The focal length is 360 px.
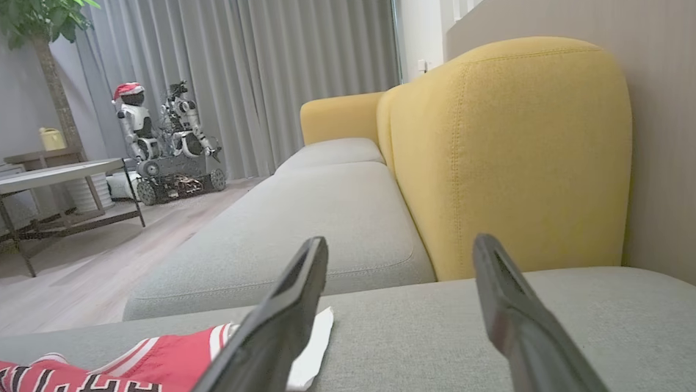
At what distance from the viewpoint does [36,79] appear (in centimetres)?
314.8

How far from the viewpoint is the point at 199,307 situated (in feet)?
2.080

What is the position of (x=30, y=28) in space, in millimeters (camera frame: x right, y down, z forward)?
(-2328, -1230, 2934)

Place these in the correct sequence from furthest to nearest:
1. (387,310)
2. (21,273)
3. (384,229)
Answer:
1. (21,273)
2. (384,229)
3. (387,310)

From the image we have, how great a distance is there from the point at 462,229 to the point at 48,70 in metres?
3.664

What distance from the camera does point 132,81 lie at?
375.4 centimetres

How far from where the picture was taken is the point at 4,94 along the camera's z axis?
9.370ft

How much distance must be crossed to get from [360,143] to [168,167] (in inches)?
71.95

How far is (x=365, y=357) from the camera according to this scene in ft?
1.059

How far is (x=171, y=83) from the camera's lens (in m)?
3.740

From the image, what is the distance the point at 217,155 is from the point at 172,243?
5.748ft

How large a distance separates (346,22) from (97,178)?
2537 millimetres

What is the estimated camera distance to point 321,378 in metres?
0.307

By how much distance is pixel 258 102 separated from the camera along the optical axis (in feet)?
12.269

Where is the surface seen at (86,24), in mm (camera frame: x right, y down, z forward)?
(-2004, -1314, 3065)

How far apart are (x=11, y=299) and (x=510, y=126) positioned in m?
2.061

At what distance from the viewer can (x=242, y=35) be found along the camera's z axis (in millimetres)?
3623

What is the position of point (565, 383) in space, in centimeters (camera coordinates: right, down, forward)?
(3.8, 3.3, 5.7)

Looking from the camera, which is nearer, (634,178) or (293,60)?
(634,178)

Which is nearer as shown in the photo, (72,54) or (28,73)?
(28,73)

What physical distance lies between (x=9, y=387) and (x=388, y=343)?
286mm

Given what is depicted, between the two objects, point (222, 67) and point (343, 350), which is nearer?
point (343, 350)

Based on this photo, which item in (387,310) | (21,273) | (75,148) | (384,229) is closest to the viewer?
(387,310)
